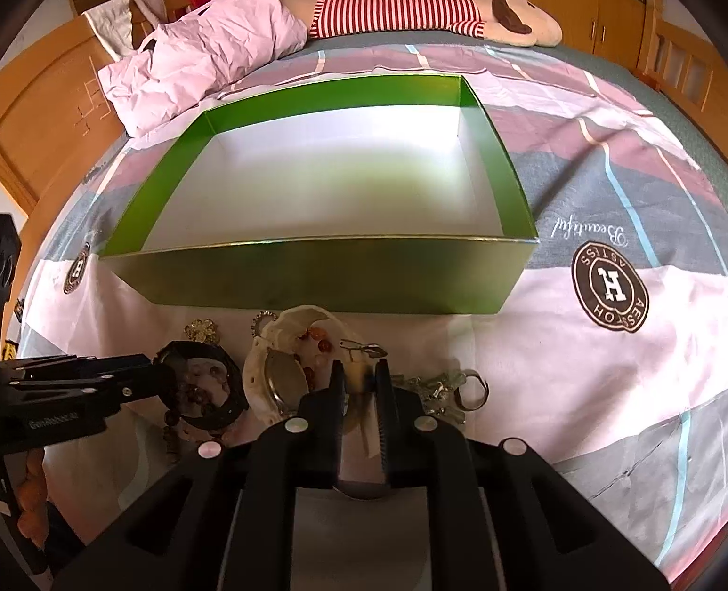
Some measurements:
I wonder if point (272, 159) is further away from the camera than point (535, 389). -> yep
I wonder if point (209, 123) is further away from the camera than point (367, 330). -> yep
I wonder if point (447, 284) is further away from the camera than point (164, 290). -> nope
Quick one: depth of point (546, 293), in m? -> 0.170
